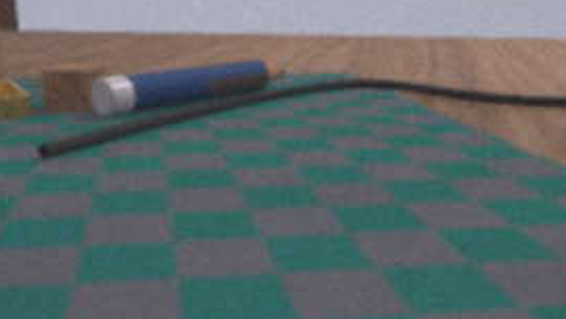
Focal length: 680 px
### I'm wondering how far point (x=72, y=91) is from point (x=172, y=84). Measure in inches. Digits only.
2

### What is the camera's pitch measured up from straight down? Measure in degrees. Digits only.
76

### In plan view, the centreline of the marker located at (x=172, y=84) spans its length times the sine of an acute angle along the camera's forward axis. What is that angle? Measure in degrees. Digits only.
51

